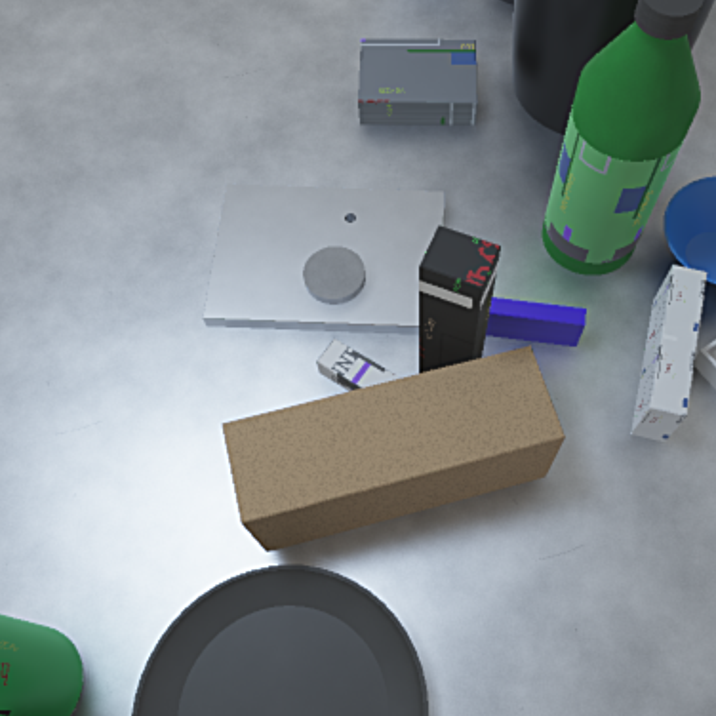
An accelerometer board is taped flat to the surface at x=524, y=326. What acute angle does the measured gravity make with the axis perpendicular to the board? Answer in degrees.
88
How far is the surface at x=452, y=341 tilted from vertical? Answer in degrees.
0
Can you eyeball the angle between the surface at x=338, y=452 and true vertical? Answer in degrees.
90
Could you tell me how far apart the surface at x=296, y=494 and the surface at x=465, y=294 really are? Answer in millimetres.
136
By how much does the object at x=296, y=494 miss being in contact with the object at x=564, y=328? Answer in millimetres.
42
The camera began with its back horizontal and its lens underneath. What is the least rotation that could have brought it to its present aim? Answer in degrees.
28
